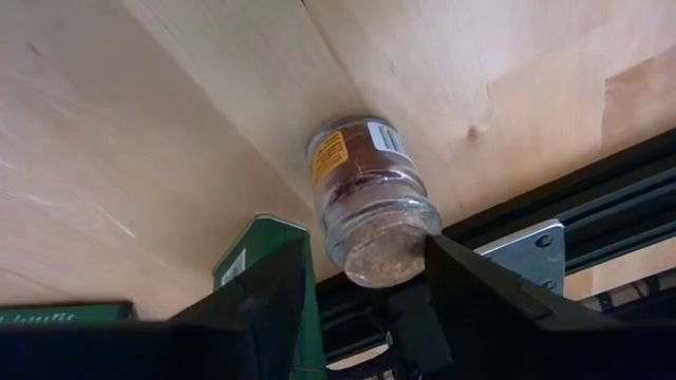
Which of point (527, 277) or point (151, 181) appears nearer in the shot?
point (151, 181)

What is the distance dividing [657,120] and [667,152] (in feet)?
0.058

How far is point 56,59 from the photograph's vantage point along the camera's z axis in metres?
0.110

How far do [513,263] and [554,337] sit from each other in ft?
0.490

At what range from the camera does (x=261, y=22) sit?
112mm

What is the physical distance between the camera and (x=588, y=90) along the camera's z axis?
0.485 ft

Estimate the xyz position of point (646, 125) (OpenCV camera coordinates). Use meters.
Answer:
(0.153, -0.032, 0.167)

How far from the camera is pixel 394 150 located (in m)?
0.126

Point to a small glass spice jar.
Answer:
(368, 195)

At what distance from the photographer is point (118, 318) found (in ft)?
0.626

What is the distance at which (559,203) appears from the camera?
17.8 centimetres

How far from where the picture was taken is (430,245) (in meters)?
0.107

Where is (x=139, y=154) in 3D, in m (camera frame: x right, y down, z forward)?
(-0.079, -0.014, 0.137)

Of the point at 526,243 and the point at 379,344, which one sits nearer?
the point at 526,243

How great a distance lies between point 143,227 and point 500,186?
0.181 metres

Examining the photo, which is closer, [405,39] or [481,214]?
[405,39]

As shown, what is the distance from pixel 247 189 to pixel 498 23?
121mm

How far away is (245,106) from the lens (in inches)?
5.10
